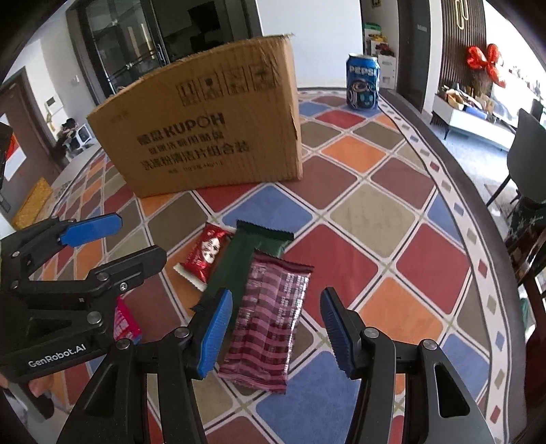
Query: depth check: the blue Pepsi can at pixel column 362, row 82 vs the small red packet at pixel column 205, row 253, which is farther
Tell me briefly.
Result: The blue Pepsi can, it's more distant.
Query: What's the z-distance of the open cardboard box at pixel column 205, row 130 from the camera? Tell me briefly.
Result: That's 16.8 cm.
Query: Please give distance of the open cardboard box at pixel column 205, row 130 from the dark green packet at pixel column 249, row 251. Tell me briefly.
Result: 11.8 cm
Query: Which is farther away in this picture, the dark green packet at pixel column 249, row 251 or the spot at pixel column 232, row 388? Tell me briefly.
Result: My answer is the dark green packet at pixel column 249, row 251.
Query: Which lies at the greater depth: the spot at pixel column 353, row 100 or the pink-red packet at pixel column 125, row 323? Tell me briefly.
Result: The spot at pixel column 353, row 100, I'd say.
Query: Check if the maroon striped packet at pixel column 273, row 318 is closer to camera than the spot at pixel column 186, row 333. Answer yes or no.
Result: No
